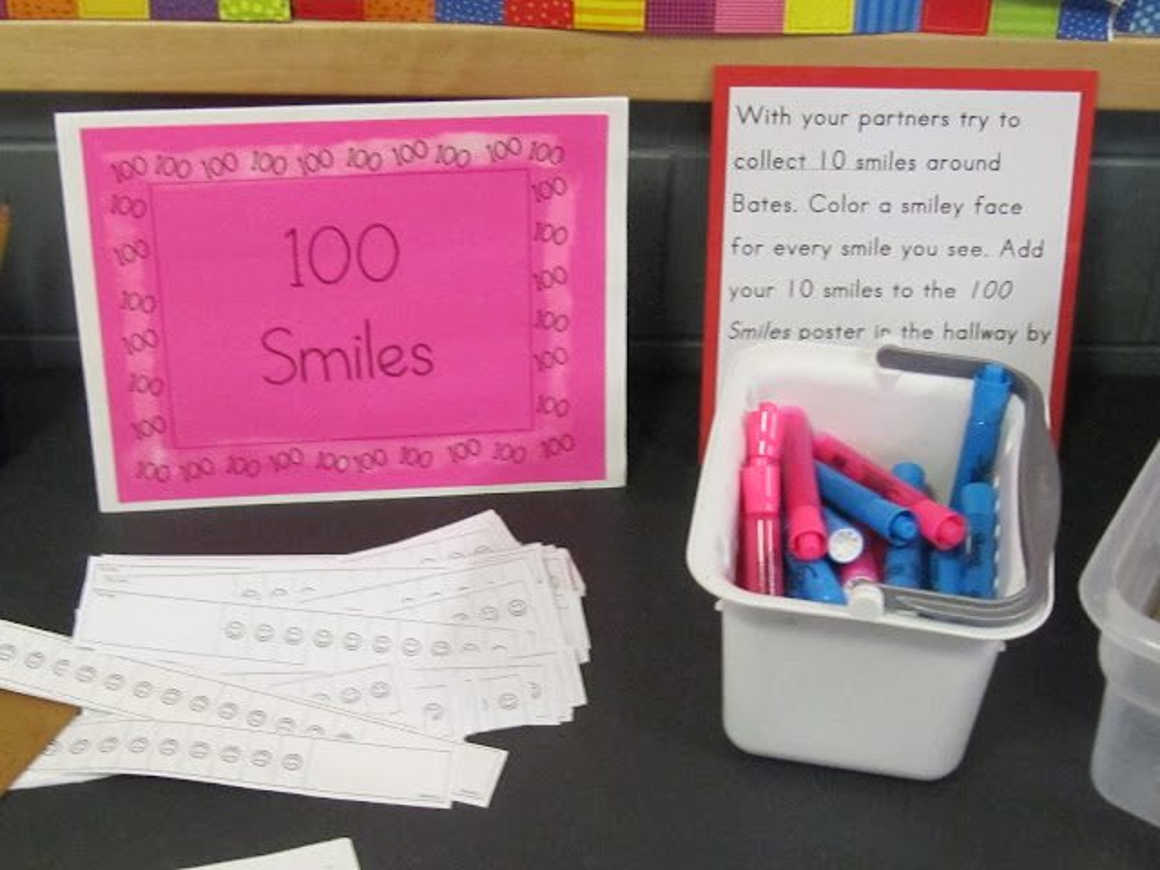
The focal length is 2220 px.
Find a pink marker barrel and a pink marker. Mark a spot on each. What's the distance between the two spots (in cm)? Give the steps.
Pink marker barrel: pixel (802, 488), depth ≈ 100.5 cm
Pink marker: pixel (894, 492), depth ≈ 102.2 cm
Offset across the image ≈ 4.4 cm
Depth offset = 102.2 - 100.5 = 1.7 cm
Distance = √(offset across the image² + depth offset²) = √(4.4² + 1.7²) = 4.7 cm
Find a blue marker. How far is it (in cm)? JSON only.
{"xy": [981, 428], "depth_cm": 102.7}
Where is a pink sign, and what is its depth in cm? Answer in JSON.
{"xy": [348, 301], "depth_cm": 108.2}
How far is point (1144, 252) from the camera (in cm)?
120.2
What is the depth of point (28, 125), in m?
1.17
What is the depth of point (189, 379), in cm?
108.6
